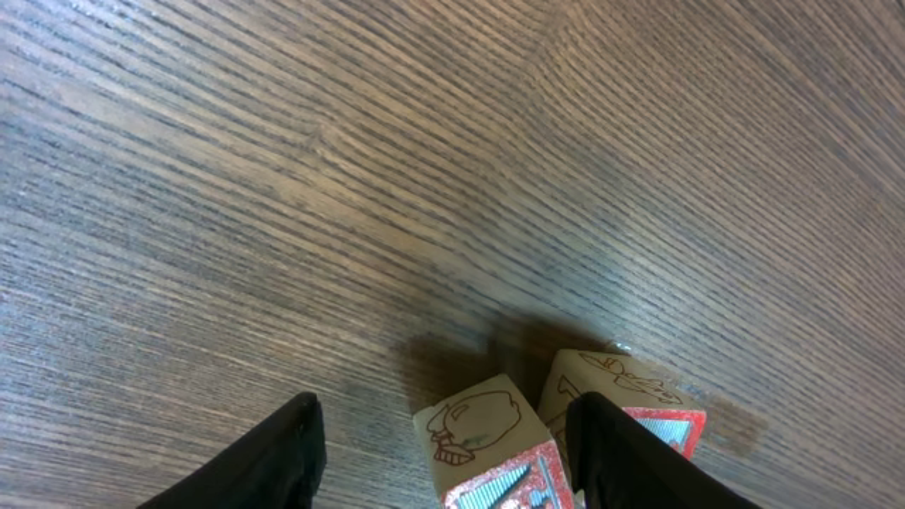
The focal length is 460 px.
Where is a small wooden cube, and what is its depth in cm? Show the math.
Pixel: (488, 444)
Edge pixels: (433, 476), (550, 436)
Span in pixels = √((550 - 433)² + (476 - 436)²) = 124 px
Real span ≈ 2.9 cm
Distance = focal length · real span / span in pixels = 460 · 2.9 / 124 = 10.8 cm
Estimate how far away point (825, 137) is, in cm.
14.5
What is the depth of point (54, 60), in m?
0.087
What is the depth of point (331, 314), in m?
0.115
